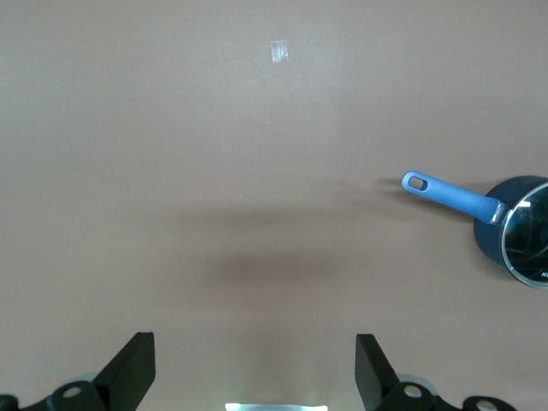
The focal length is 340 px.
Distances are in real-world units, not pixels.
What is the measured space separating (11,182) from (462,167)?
0.744 m

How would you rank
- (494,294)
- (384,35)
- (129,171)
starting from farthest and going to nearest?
(494,294), (129,171), (384,35)

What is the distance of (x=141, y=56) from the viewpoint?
0.524 meters

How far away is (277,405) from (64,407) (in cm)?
65.0

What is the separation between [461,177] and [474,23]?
0.763 ft

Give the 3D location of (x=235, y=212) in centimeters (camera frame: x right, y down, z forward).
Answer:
(-6.5, 1.3, 57.3)

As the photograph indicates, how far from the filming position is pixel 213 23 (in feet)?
1.683

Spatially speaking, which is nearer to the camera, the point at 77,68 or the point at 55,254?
the point at 77,68

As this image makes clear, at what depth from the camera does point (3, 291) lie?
609 millimetres

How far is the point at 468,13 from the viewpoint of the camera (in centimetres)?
50.6

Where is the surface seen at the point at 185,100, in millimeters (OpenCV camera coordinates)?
(-138, -164, 537)

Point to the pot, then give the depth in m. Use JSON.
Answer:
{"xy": [522, 235], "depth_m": 0.543}

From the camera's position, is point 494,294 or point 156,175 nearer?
point 156,175

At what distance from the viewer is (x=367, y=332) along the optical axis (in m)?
0.617

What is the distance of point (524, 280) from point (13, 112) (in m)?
0.835

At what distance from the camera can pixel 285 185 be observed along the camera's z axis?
1.846 feet

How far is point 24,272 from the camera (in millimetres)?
601

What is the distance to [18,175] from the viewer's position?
564 mm
